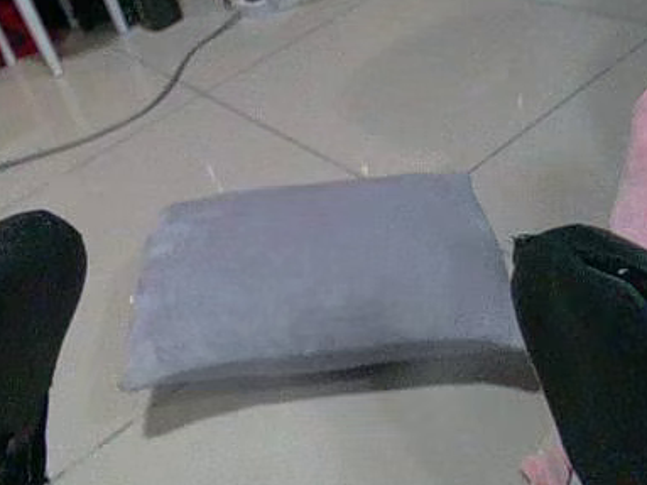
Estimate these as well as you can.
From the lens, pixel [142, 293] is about 78.7 centimeters away.
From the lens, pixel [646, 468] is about 7.9 centimeters away.
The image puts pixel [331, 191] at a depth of 84.3 centimeters.
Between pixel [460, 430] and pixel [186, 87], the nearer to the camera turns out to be pixel [460, 430].
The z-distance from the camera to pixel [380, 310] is 72.4 centimeters.
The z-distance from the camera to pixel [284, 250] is 77.8 centimeters.
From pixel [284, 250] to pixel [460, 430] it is 25.9 centimeters.
